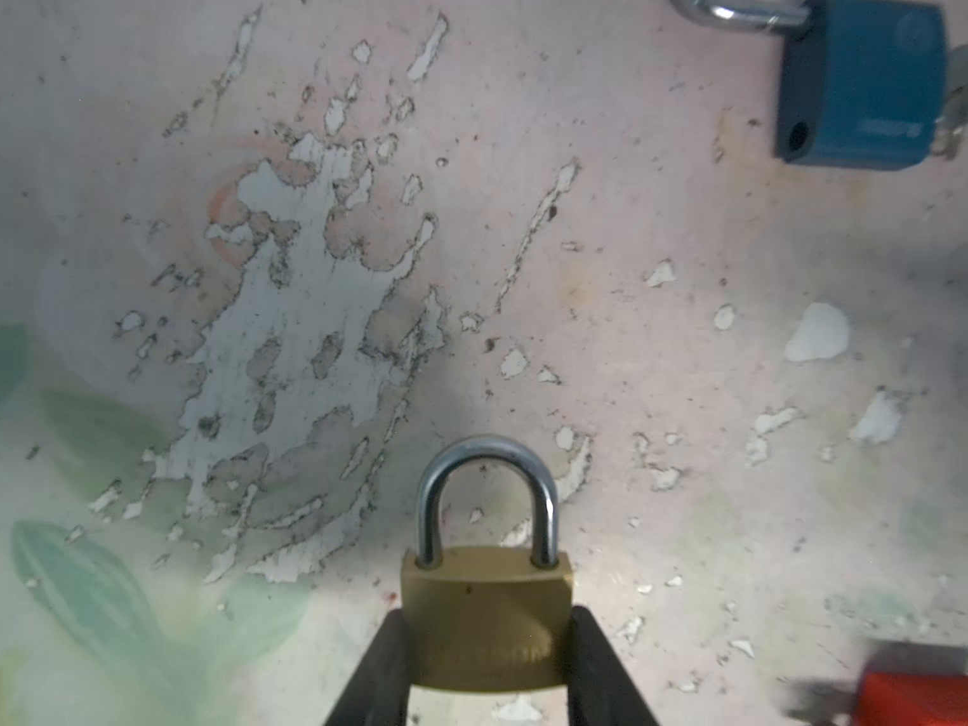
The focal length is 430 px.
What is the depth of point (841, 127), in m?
0.11
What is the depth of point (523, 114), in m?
0.11
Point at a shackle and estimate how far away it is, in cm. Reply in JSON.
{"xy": [456, 457], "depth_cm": 8.8}
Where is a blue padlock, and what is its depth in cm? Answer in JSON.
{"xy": [866, 50], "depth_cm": 10.6}
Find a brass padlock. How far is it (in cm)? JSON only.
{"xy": [485, 597], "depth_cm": 8.4}
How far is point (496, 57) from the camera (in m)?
0.11
